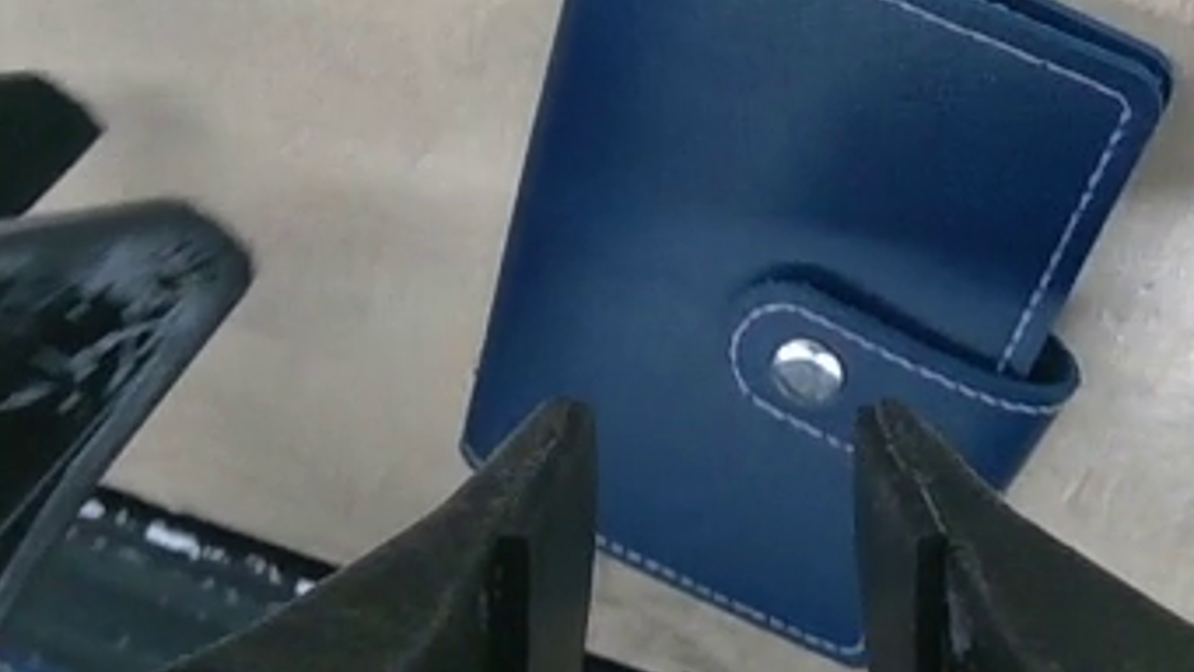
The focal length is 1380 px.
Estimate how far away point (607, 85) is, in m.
0.18
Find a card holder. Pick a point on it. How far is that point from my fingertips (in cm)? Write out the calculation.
Where the fingertips would meet: at (723, 431), depth ≈ 15.0 cm
Card holder: at (831, 159), depth ≈ 17.1 cm
Forward = object depth - fingertip depth = 17.1 - 15.0 = 2.1 cm
Right of the fingertips ≈ 1.3 cm
Down from the fingertips ≈ -3.1 cm
Distance = √(forward² + right² + down²) = √(2.1² + 1.3² + (-3.1)²) = 4.0 cm
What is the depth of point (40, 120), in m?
0.20
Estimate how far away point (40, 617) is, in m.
0.33
